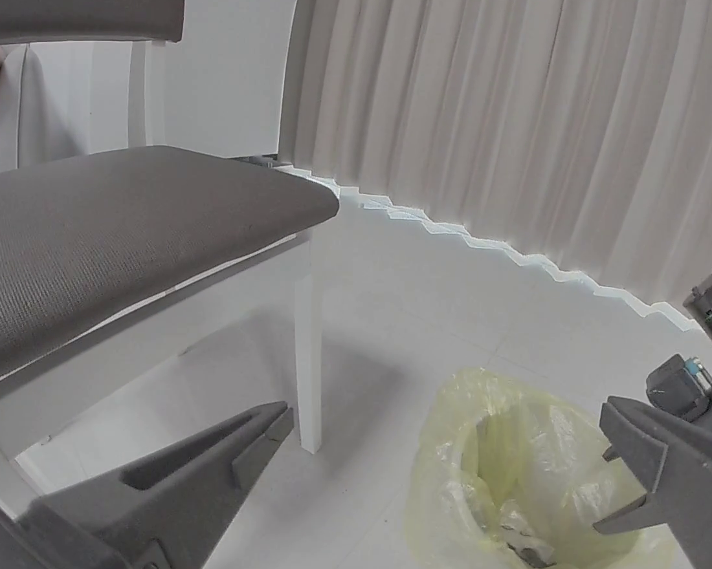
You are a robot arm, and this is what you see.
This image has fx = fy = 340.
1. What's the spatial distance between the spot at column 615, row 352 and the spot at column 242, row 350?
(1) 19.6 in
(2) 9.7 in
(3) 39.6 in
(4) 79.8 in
(3)
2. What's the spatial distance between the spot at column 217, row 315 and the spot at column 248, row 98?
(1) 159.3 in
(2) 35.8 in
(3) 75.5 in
(3)
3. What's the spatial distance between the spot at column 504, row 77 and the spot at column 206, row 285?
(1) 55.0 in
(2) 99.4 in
(1)
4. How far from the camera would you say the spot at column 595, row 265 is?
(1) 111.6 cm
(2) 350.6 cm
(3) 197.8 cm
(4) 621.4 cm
(1)
